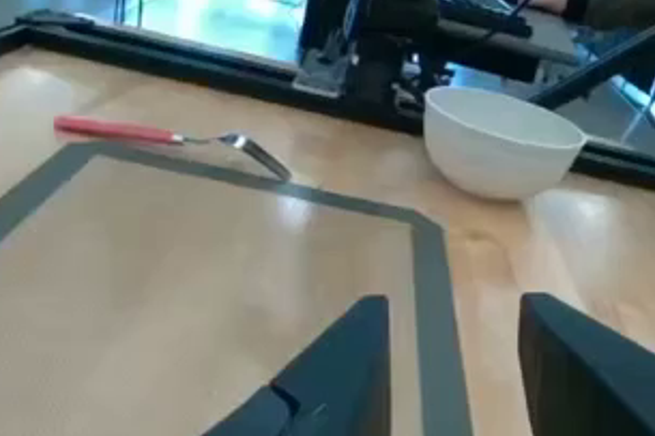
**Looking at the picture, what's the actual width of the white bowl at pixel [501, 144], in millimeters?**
130 mm

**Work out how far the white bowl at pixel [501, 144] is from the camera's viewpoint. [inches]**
22.7 in

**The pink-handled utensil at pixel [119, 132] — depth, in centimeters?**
56.1 cm

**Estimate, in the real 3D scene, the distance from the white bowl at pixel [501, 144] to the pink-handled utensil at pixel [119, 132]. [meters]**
0.312 m

